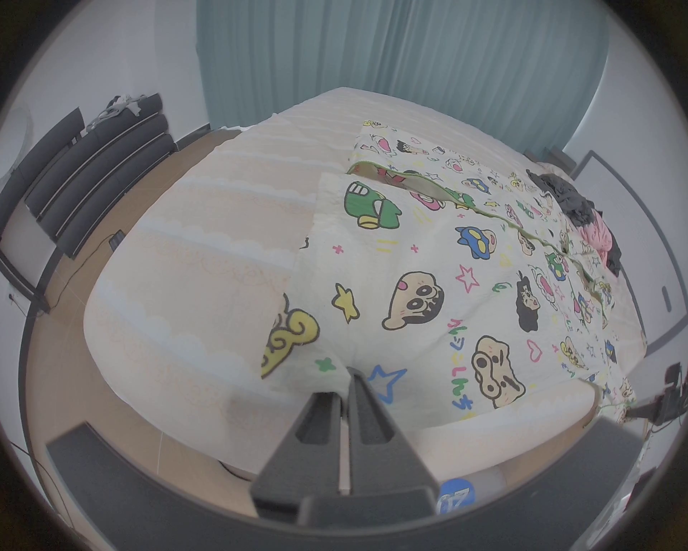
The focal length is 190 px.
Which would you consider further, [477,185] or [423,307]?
[477,185]

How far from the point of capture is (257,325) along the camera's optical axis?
0.099m

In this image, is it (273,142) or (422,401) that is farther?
(273,142)

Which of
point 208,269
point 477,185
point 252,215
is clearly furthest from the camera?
point 477,185

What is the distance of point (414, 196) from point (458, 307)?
0.110 metres

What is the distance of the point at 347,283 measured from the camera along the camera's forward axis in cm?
11.5

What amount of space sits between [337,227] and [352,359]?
0.089 metres

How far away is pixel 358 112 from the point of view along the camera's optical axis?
1.368ft

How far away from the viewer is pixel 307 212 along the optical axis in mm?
157

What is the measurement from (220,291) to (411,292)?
125mm

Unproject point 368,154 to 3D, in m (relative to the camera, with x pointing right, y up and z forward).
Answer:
(0.030, 0.145, 0.198)

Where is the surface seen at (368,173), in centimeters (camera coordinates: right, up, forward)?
(2.8, 11.4, 19.1)

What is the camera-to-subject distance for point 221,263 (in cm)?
11.7

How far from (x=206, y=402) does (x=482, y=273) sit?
21.3 centimetres

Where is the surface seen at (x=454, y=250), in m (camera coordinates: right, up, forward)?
(0.093, 0.020, 0.140)

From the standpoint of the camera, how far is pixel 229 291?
10.7cm

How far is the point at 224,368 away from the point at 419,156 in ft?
1.174

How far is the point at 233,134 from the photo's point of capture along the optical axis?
1.334 metres

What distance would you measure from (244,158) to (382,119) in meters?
0.393

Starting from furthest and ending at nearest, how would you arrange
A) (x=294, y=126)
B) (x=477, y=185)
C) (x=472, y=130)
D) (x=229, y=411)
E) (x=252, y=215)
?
(x=472, y=130) → (x=294, y=126) → (x=477, y=185) → (x=252, y=215) → (x=229, y=411)

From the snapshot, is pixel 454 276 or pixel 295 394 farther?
pixel 454 276

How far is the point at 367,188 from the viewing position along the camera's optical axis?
0.156 meters

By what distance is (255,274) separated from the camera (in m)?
0.117
